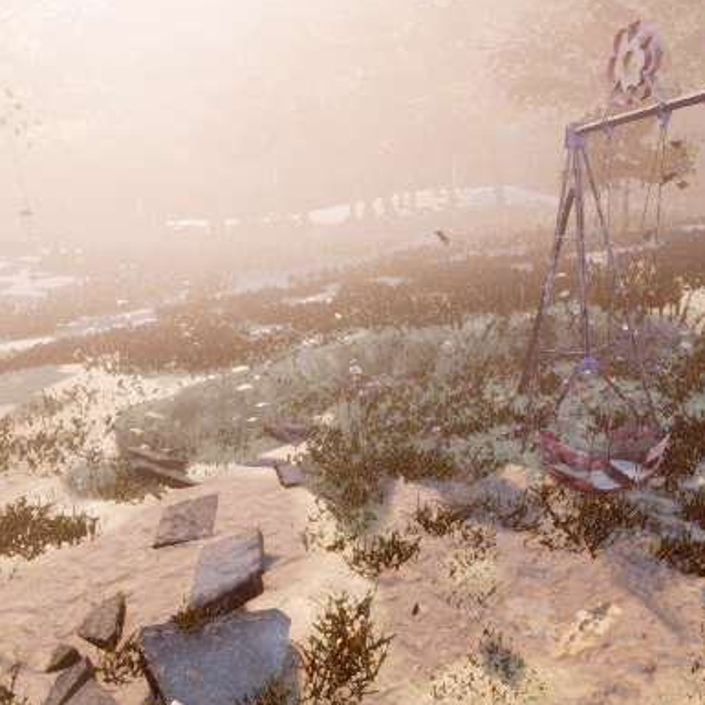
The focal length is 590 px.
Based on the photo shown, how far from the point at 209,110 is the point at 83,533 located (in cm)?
5798

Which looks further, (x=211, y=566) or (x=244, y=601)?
(x=211, y=566)

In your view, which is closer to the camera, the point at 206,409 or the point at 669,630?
the point at 669,630

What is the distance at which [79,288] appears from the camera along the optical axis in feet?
133

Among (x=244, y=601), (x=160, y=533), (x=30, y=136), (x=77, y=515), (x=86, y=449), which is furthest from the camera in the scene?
(x=30, y=136)

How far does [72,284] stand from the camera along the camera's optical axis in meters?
40.8

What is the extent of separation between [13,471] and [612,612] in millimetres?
12766

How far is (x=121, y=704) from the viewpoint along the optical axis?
23.2 feet

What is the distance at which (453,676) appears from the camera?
6.70 metres

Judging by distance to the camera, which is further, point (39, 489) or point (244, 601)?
point (39, 489)

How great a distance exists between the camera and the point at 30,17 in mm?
52960

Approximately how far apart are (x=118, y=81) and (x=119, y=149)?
22.2 ft

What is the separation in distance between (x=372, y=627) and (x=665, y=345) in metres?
12.0

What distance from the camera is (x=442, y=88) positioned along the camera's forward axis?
6449cm

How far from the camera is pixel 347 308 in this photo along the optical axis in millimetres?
24465

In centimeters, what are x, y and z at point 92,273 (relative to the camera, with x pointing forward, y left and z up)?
(4630, 2001, 612)

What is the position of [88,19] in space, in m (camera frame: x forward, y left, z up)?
(54.27, 23.93, 30.45)

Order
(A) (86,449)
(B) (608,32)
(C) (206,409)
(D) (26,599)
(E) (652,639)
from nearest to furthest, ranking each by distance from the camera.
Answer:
(E) (652,639) → (D) (26,599) → (A) (86,449) → (C) (206,409) → (B) (608,32)

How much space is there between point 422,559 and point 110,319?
2859cm

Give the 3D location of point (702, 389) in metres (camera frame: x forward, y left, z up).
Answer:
(13.27, -8.16, -0.85)

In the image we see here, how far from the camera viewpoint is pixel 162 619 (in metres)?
8.46

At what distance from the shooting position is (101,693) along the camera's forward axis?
6883 mm

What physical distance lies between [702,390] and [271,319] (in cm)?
1633
